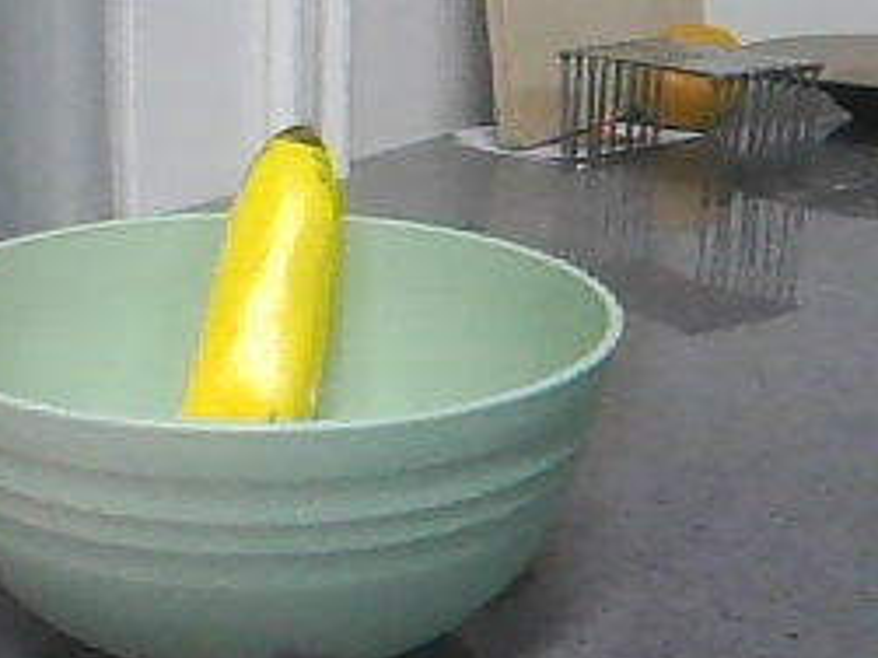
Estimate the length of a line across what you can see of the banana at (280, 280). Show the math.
Real size ≈ 3.7 cm
Endpoints: (217, 265), (332, 294)
Size in pixels = √((332 − 217)² + (294 − 265)²) = 119 px
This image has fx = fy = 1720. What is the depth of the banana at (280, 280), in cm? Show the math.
Depth = focal length × real size ÷ size in pixels = 1720 × 3.7 ÷ 119 = 53.5 cm
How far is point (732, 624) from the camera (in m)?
0.508
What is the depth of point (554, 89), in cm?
116.1
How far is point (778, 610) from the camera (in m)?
0.515
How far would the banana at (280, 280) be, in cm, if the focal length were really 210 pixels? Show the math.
Depth = focal length × real size ÷ size in pixels = 210 × 3.7 ÷ 119 = 6.5 cm
